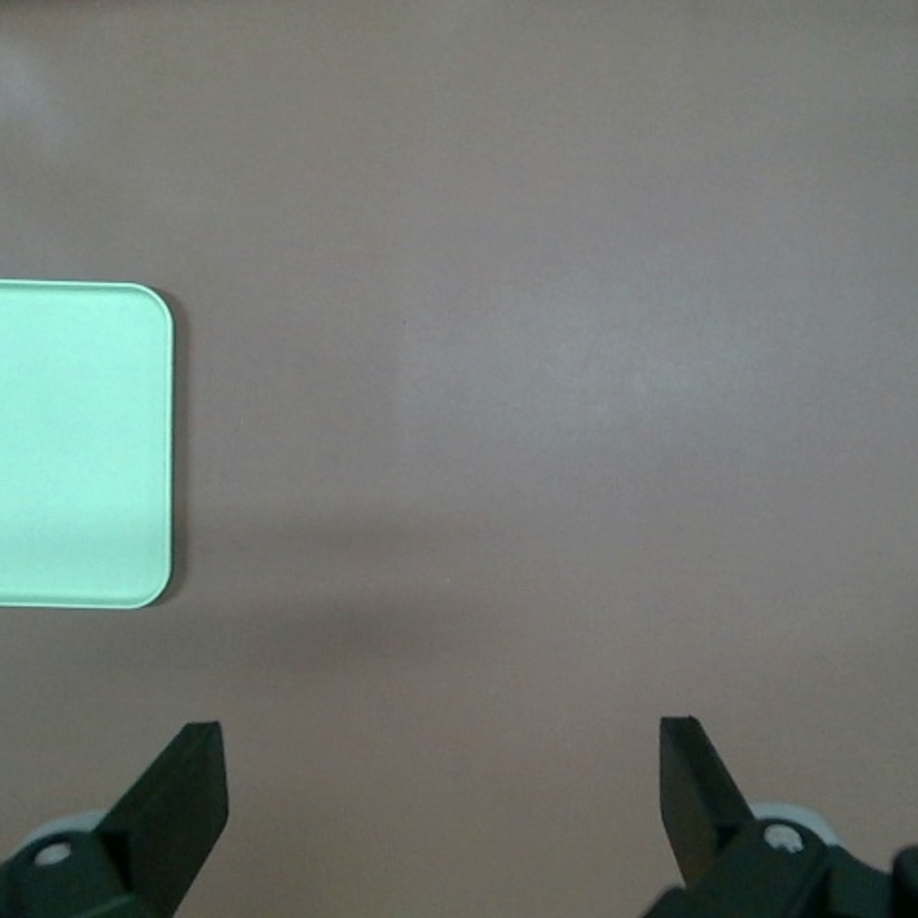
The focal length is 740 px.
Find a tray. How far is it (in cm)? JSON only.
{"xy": [25, 391], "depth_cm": 60.2}
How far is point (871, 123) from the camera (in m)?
0.603
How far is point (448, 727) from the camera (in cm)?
62.5
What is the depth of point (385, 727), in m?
0.624
